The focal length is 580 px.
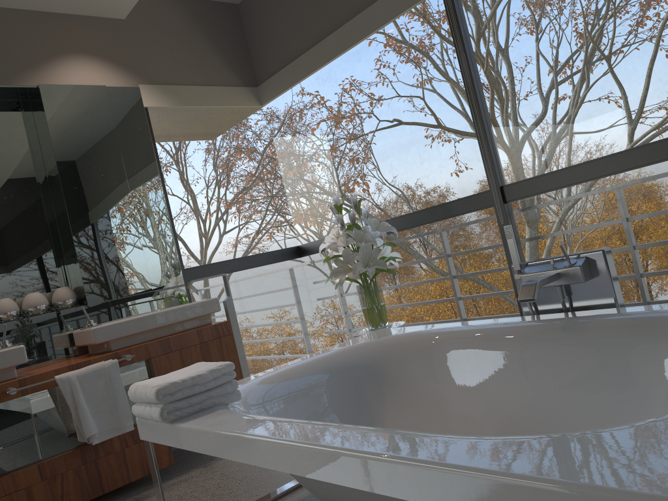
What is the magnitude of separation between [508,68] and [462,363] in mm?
14434

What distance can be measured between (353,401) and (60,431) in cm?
145

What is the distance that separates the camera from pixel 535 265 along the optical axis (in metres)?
2.34

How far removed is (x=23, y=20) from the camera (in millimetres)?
3427

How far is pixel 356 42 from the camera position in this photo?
3.57 metres

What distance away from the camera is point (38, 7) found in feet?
11.3

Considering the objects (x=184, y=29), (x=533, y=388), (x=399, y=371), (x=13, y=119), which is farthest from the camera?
(x=184, y=29)

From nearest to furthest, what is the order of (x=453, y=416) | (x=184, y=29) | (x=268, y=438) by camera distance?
(x=268, y=438)
(x=453, y=416)
(x=184, y=29)

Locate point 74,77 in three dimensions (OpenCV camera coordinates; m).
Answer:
(-1.60, -1.03, 3.56)

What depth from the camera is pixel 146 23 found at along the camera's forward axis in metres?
3.93

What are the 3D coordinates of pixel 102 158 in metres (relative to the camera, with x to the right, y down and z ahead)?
(-1.42, -0.53, 3.55)

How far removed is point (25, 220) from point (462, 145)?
11.4 feet

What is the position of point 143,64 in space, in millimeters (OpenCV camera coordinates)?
(-1270, -1201, 3865)

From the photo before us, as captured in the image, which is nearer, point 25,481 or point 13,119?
point 25,481

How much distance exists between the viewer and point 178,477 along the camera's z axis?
3.00 m

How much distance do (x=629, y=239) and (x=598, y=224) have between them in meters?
0.29

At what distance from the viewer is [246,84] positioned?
14.3ft

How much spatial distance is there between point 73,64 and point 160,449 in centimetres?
235

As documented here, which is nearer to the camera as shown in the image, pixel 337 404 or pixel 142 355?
pixel 337 404

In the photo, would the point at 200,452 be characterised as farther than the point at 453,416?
No

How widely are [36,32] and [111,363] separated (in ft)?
6.76

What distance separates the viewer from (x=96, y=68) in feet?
12.0

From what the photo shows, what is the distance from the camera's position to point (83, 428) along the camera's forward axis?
2705mm
